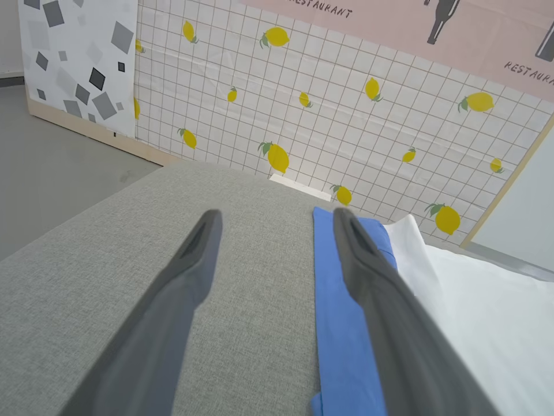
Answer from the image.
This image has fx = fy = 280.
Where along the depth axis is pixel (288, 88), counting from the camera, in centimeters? 84.2 cm
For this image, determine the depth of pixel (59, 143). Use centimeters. 104.3 cm
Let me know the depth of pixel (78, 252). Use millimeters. 255 mm
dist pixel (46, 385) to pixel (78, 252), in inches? 4.8 in
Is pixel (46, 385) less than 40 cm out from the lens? yes
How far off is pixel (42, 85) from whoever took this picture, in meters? 1.040 m
